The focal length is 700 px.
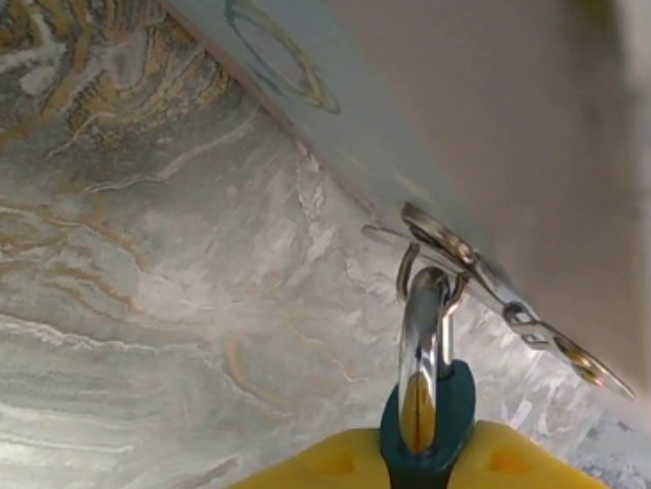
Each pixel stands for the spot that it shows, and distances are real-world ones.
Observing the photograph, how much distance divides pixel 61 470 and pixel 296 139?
80 mm

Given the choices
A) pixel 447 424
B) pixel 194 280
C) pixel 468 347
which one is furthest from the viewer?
pixel 468 347

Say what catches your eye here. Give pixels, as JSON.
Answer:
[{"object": "silvery shackle", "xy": [424, 315]}]

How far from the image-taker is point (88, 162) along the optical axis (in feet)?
0.350

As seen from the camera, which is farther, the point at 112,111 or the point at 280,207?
the point at 280,207

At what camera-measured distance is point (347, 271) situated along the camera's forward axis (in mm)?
172

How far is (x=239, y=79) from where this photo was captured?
11.2 cm

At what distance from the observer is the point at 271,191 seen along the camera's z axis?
5.37 inches

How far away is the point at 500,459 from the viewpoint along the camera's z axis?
0.262 ft

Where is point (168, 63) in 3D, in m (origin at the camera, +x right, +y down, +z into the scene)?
(-0.023, -0.027, 0.105)

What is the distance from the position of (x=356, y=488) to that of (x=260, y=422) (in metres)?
0.116

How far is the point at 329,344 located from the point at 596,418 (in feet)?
1.447

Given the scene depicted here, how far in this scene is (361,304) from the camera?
186mm

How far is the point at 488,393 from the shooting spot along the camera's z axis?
12.19 inches

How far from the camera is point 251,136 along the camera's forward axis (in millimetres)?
125

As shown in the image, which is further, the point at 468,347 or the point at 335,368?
the point at 468,347

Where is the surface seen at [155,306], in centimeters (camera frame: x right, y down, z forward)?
(-3.1, 1.1, 13.5)

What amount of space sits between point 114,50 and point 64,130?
0.013 metres
